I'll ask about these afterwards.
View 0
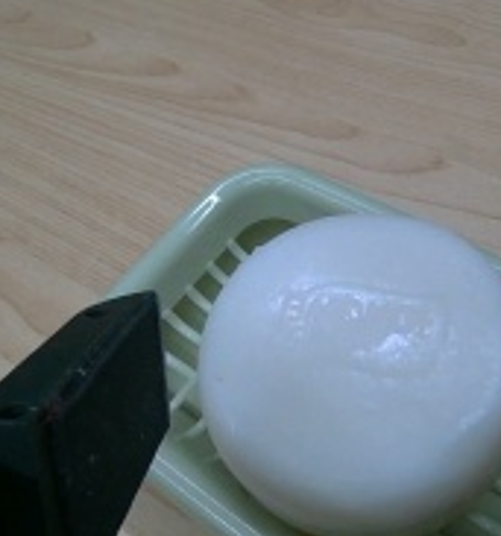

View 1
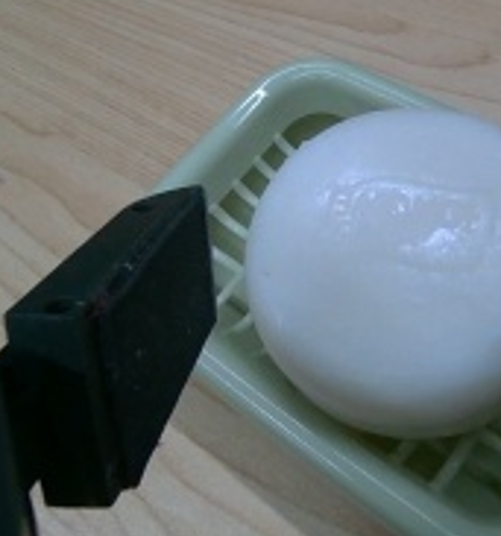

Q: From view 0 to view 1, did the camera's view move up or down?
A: Down
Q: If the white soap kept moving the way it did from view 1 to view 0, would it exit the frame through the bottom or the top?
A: The bottom
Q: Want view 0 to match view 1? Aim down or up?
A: Down
